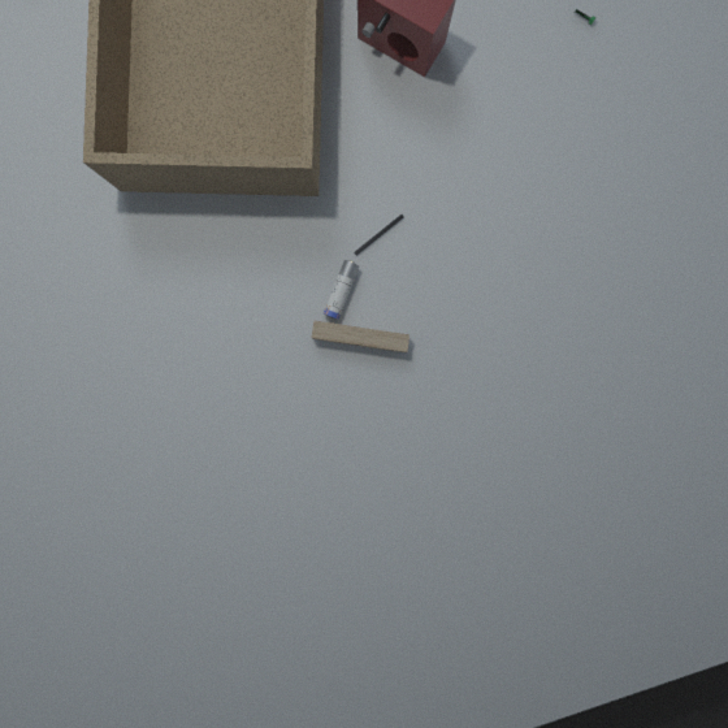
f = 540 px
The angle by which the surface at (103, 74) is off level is 89°.
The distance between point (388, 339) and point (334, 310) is 5.2 cm.
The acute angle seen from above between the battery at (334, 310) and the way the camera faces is 18°.
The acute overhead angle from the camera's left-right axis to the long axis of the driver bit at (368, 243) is 39°.
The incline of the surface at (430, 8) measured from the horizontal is 0°.
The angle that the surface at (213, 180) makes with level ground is 90°.
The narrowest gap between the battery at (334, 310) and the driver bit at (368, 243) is 0.8 cm.
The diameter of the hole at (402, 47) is 3.0 cm.
